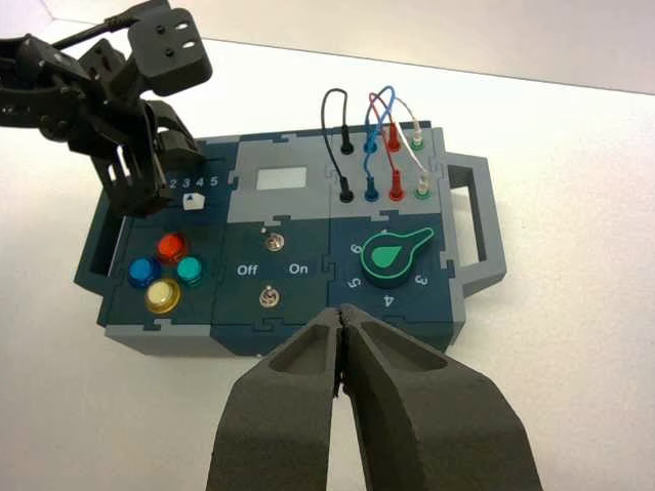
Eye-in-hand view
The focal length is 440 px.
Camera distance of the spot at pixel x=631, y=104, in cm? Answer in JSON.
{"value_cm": 52.5}
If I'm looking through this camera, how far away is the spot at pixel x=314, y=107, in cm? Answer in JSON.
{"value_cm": 59.1}
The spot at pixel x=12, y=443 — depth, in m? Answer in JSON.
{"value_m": 0.433}
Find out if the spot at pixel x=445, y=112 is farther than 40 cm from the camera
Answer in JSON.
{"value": true}
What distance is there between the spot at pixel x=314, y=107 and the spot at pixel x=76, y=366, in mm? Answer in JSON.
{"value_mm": 428}
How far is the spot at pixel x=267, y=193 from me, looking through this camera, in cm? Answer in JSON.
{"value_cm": 42.9}
